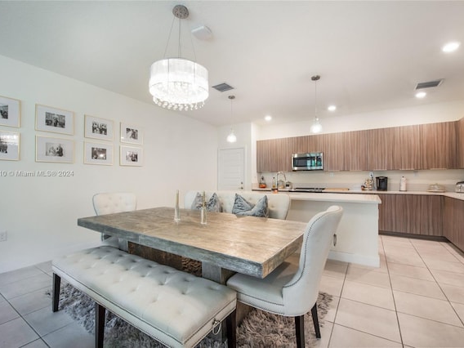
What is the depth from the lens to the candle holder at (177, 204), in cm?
214.1
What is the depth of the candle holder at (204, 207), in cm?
205.1
